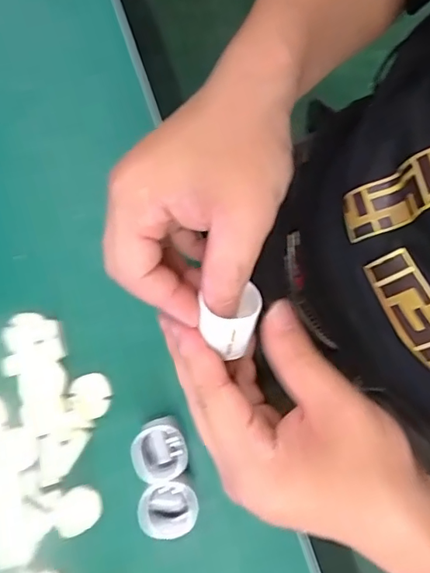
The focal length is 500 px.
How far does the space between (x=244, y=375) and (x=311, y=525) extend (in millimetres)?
77

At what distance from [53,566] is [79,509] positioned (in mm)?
38

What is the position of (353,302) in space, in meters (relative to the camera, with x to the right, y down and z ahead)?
(0.098, 0.008, 0.373)

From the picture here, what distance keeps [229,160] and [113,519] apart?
256mm

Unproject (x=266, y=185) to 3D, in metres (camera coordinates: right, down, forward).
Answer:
(0.023, -0.047, 0.224)

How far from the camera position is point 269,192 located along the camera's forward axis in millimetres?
225

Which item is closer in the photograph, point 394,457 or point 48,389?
point 394,457

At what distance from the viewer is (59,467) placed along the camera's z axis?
32.7 cm

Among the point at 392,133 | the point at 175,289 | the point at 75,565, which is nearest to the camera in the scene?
the point at 175,289

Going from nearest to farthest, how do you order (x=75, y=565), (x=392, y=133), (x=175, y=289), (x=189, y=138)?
(x=189, y=138), (x=175, y=289), (x=392, y=133), (x=75, y=565)

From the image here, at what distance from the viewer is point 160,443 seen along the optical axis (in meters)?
0.333

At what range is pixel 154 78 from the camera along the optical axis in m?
1.304

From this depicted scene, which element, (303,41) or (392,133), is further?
(392,133)

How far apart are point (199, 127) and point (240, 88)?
3.0 cm

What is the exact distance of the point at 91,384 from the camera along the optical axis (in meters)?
0.348

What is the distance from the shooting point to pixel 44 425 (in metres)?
0.341

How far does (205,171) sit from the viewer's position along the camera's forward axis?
8.32 inches

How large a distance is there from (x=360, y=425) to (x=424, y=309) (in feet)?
0.320

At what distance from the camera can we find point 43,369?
1.124ft

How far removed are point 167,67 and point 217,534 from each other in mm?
1230

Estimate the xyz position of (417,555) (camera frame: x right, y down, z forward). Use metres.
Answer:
(0.089, 0.116, 0.255)

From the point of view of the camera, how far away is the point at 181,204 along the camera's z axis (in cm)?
21.6

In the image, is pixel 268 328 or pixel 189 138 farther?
pixel 268 328
